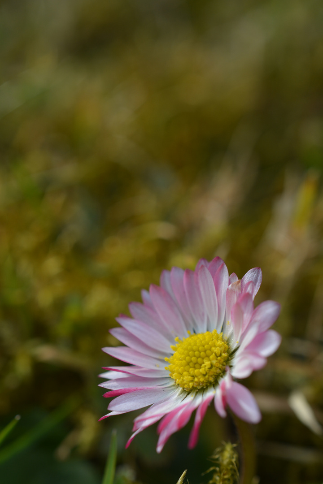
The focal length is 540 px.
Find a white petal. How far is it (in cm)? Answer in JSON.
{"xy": [136, 382], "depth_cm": 5.7}
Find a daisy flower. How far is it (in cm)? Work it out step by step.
Location: (192, 348)
Edge pixels: (126, 446), (260, 270)
Apparent size = √((260 - 126)² + (446 - 270)²) = 221 px
Physical size ≈ 2.3 cm
Depth = focal length × physical size / apparent size = 540 × 2.3 / 221 = 5.6 cm
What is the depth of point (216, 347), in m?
0.056
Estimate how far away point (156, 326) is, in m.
0.062
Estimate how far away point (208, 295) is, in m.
0.059
